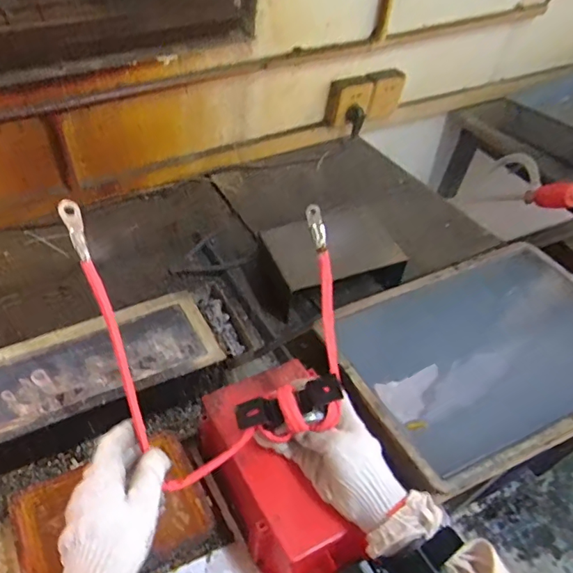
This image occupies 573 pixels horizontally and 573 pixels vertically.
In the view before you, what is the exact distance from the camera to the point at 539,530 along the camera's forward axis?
1.500 meters

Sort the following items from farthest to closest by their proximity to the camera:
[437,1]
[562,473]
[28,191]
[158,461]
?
[562,473]
[437,1]
[28,191]
[158,461]

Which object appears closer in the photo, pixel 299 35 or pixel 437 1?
pixel 299 35

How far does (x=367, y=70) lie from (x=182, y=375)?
943mm

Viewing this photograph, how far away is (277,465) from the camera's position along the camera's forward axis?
48.9cm

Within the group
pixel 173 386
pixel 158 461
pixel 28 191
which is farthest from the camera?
pixel 28 191

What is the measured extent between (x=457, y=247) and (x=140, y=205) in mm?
733

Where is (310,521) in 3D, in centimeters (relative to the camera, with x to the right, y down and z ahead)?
(2.4, 24.0, 46.2)

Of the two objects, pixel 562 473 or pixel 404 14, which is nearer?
pixel 404 14

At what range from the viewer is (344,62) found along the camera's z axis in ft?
3.946

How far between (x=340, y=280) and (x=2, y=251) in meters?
0.637

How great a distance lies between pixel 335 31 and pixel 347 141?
0.239m

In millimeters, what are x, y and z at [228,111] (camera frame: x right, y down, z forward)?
(-136, -371, 1090)

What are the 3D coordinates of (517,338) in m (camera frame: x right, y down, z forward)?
(0.411, 0.102, 0.928)

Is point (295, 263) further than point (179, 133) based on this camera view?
No

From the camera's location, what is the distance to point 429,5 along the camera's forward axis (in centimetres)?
144.0

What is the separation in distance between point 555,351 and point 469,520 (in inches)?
33.21

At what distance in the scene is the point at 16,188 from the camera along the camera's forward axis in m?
0.925

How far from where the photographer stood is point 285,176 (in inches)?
45.79

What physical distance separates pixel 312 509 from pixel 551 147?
1257 millimetres

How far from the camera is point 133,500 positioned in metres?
0.333

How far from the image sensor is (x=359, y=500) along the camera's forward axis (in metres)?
0.426

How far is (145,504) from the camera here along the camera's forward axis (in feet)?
1.100
